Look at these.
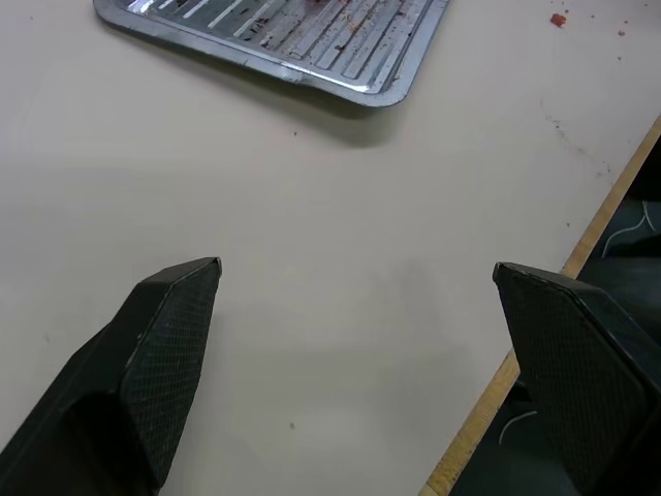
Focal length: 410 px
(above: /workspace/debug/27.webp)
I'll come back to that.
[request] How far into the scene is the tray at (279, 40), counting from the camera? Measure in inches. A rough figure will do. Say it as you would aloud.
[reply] seven inches
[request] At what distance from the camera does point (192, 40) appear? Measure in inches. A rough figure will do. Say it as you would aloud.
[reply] six inches
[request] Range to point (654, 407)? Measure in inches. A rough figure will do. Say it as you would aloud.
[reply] two inches
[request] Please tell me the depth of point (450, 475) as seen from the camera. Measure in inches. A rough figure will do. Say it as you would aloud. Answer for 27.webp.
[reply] four inches
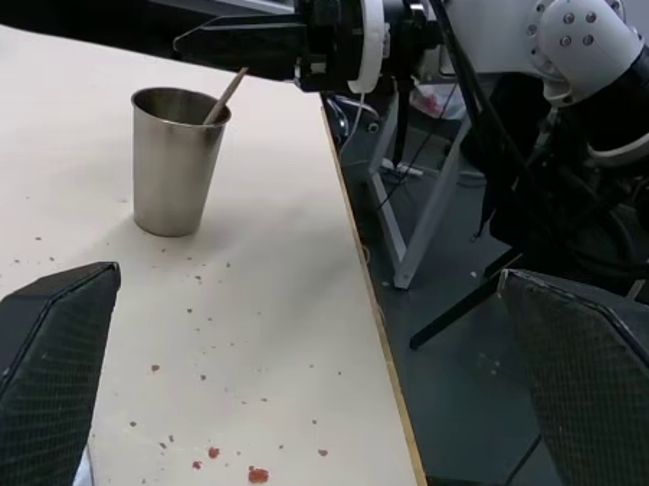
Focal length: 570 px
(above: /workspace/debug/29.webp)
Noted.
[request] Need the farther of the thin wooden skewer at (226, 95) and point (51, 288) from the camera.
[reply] the thin wooden skewer at (226, 95)
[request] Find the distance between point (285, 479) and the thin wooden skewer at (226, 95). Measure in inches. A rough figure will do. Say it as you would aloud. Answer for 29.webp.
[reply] nine inches
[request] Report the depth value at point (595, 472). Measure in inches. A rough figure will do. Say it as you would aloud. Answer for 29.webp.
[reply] three inches
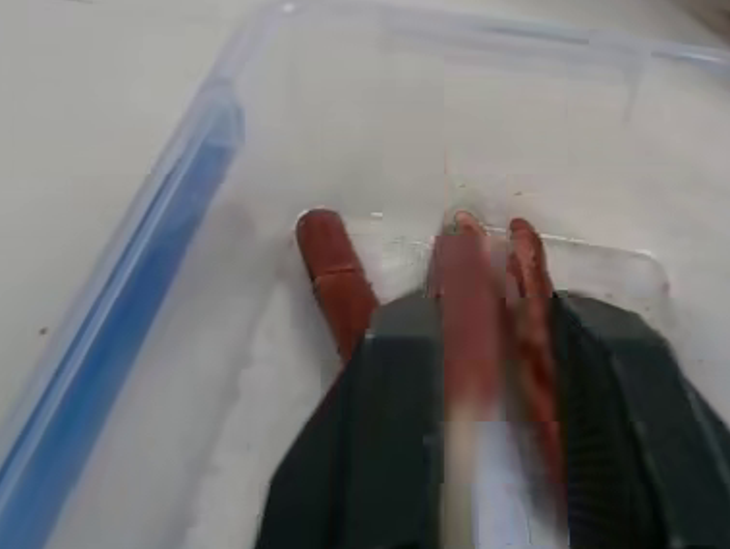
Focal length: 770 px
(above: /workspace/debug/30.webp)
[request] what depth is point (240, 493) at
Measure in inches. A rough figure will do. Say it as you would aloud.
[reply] seven inches
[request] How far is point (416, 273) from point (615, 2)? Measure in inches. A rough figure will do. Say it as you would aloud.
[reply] eight inches
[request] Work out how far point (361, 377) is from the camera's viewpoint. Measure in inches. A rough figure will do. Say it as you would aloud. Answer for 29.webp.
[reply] thirteen inches
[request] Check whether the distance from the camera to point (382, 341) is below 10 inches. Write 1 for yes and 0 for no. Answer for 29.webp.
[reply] 0
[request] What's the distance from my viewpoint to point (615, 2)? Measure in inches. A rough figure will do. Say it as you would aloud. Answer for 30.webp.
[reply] thirteen inches
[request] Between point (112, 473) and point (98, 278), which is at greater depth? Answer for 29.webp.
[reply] point (112, 473)
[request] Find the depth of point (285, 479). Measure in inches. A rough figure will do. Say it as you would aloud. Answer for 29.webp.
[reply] ten inches
